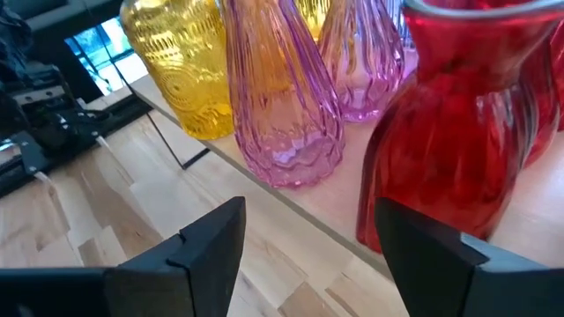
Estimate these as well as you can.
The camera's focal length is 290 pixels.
**To slide the amber-yellow vase at (190, 65) toward the centre of the photo, which side of it should I push, left or right?**
Left.

**The amber-yellow vase at (190, 65) should sit in the middle of the final image. Trimming is not allowed, only adding canvas: which side, right or left?**
Left.

